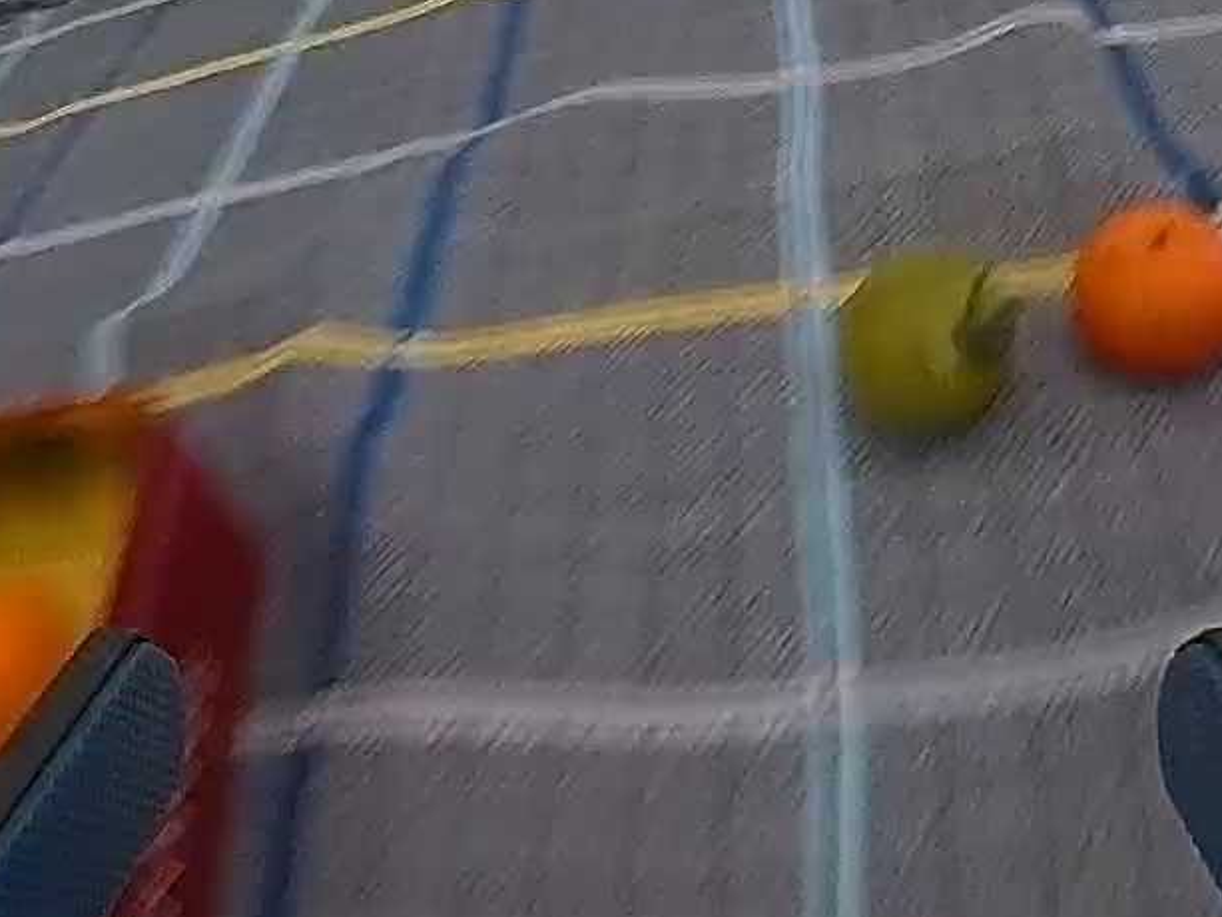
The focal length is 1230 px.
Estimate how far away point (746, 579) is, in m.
0.240
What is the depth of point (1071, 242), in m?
0.291
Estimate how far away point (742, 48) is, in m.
0.400
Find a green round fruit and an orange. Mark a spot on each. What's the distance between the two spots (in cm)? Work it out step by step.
Green round fruit: at (917, 335), depth ≈ 24.1 cm
Orange: at (1161, 292), depth ≈ 23.6 cm
Gap in the image plane ≈ 5.1 cm
Depth gap = 24.1 - 23.6 = 0.5 cm
Straight-line distance = √(gap in the image plane² + depth gap²) = √(5.1² + 0.5²) = 5.1 cm
